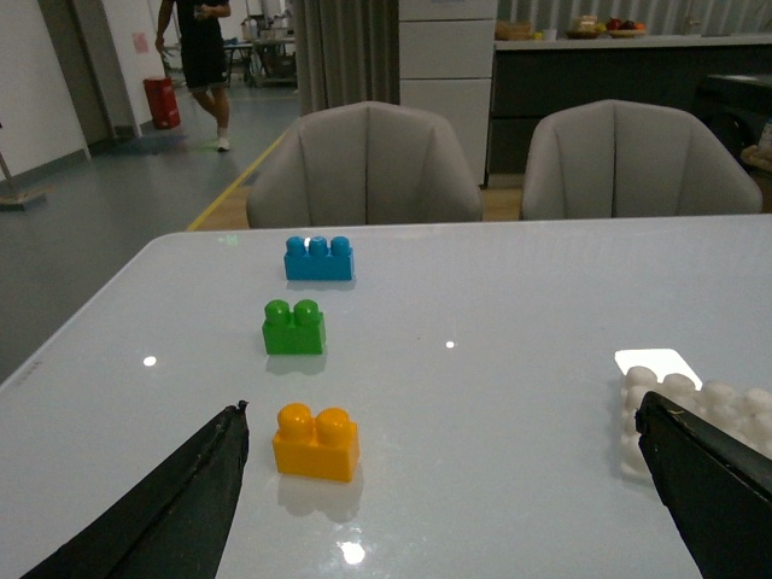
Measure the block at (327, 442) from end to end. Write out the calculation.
Actual size ≈ 6.9 cm
Opposite edges: (274, 435), (358, 447)
Apparent size = √((358 − 274)² + (447 − 435)²) = 85 px
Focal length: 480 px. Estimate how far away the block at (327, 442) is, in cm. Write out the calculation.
Depth = focal length × actual size / apparent size = 480 × 6.9 / 85 = 39.0 cm
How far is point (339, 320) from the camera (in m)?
0.620
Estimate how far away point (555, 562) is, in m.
0.337
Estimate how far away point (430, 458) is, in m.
0.419
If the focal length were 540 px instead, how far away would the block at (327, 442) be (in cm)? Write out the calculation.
Depth = focal length × actual size / apparent size = 540 × 6.9 / 85 = 43.8 cm
